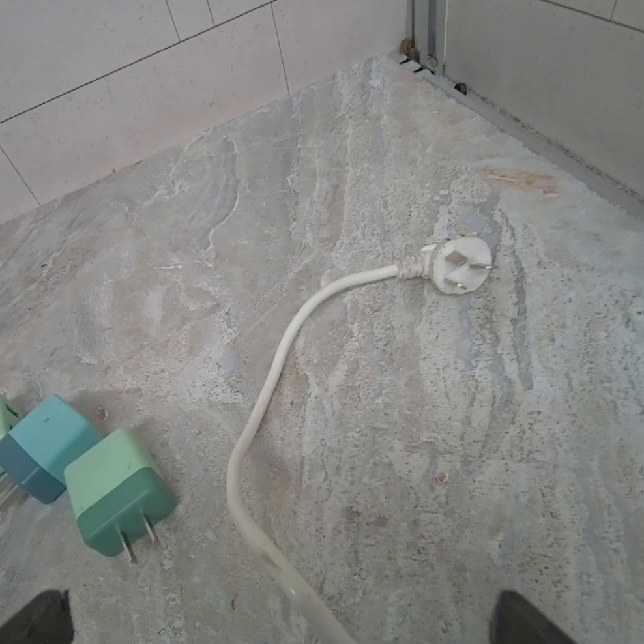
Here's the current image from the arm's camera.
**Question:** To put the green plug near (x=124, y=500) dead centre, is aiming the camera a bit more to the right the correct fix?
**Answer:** no

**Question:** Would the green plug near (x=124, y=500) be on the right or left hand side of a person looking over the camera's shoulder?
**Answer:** left

